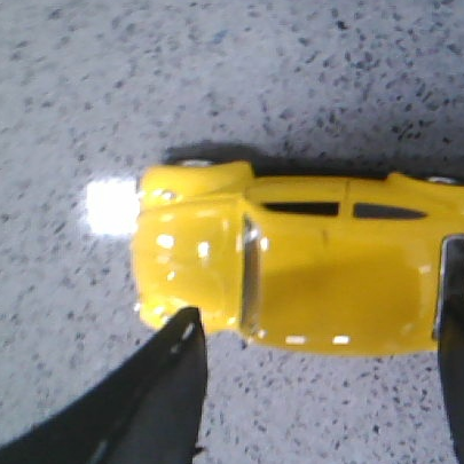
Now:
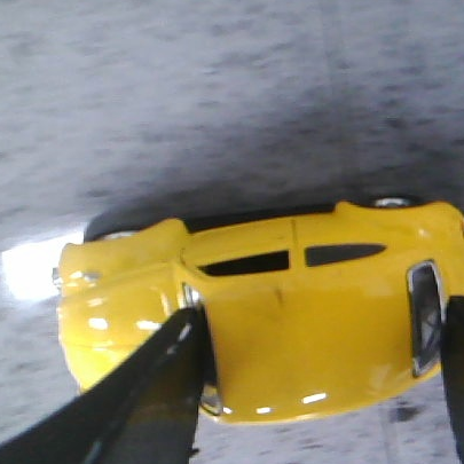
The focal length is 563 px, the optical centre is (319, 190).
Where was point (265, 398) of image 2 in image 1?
moved
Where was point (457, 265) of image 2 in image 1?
moved
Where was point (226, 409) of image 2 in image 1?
moved
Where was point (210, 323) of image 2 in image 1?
moved
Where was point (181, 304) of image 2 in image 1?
moved
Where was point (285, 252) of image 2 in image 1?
moved
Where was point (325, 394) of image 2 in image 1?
moved
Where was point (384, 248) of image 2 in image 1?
moved
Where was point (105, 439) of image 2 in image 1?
on the gripper
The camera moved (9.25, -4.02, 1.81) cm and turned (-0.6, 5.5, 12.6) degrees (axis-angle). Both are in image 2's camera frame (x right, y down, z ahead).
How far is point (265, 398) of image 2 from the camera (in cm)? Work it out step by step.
In image 1: it moved, so can't triangulate
Depth ~ 11.1 cm
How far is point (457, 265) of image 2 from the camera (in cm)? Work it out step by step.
In image 1: it moved, so can't triangulate
Depth ~ 12.3 cm
